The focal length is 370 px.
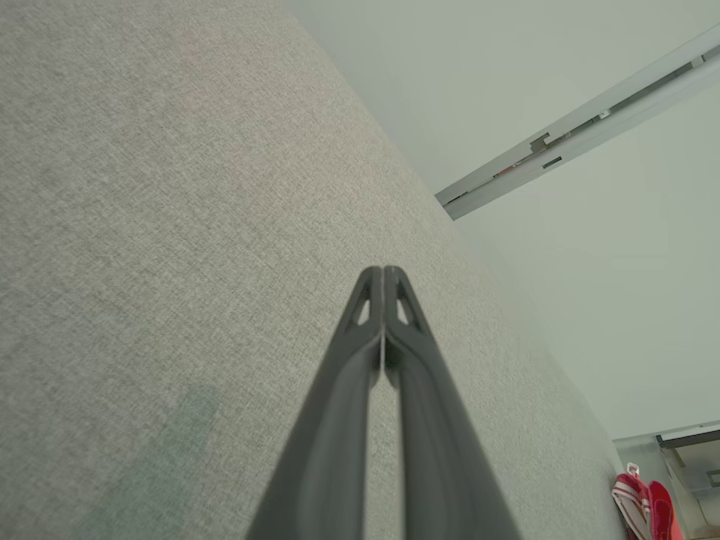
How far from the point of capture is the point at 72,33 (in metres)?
0.165

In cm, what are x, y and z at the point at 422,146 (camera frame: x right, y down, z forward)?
(12.4, -24.1, 69.9)

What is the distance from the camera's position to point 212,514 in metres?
0.140

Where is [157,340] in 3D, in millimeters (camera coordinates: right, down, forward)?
(-79, 27, 145)

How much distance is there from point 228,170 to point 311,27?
54.9 cm

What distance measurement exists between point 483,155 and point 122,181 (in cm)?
65.3

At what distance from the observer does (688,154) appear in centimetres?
59.9

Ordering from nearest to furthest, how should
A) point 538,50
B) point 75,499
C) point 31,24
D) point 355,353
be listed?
point 355,353 → point 75,499 → point 31,24 → point 538,50

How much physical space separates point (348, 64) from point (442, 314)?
528mm

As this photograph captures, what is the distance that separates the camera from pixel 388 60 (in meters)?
0.617

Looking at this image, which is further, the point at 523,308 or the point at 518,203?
the point at 523,308

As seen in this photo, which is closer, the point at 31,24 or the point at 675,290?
the point at 31,24

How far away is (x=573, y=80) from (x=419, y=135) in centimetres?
26.9

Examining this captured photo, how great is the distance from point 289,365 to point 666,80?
735 millimetres

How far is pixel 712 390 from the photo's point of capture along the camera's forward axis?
91.5 cm

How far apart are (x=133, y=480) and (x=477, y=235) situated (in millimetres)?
764

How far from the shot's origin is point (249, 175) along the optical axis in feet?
0.693

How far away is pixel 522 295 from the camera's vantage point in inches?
34.07

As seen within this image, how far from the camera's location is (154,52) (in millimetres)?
197

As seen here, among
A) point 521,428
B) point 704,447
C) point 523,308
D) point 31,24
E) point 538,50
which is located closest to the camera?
point 31,24

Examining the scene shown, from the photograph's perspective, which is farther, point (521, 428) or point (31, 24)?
point (521, 428)

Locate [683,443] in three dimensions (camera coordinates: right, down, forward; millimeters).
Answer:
(3331, 1797, 3552)

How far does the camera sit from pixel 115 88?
0.171 meters
